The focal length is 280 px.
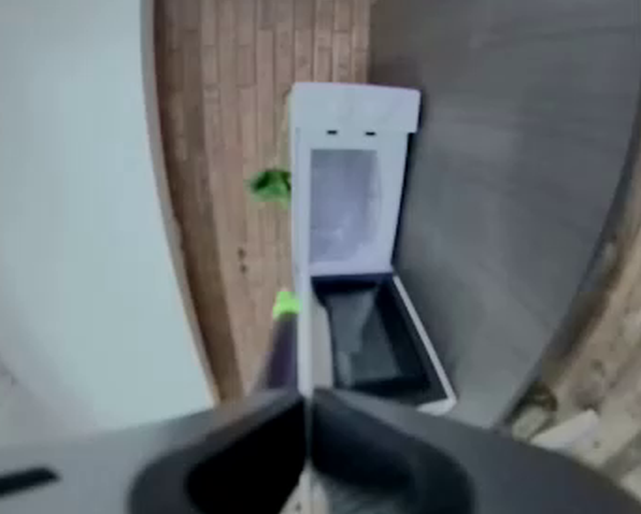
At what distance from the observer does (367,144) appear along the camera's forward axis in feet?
1.789

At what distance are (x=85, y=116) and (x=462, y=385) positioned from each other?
1.124m

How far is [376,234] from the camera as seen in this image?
66.0cm

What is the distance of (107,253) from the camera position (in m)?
0.830

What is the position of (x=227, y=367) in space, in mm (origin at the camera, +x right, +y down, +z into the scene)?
(-472, 562, 1332)

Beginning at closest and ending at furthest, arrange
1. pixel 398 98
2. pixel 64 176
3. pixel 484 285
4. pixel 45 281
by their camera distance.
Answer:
pixel 484 285
pixel 398 98
pixel 64 176
pixel 45 281

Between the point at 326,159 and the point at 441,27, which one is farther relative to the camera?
the point at 326,159

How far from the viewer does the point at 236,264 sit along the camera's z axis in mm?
1062

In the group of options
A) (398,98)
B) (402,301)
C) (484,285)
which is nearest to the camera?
(484,285)

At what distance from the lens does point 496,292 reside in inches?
13.57

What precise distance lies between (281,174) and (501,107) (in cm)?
42.6

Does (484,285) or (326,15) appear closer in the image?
(484,285)

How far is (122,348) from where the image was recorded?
1.043 meters

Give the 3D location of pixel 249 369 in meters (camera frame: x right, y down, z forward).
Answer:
(-0.360, 0.575, 1.354)

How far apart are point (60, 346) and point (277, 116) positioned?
4.643 ft

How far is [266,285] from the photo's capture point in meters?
1.120

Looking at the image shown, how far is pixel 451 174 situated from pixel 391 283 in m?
0.298

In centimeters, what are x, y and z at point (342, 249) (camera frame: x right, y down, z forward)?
(6.5, -2.2, 81.3)

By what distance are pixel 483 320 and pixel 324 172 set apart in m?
0.598

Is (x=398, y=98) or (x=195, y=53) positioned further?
(x=195, y=53)

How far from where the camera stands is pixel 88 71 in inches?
22.14

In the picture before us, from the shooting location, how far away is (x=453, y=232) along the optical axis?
44.2 centimetres

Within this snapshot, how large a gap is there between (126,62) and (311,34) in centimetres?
53.7
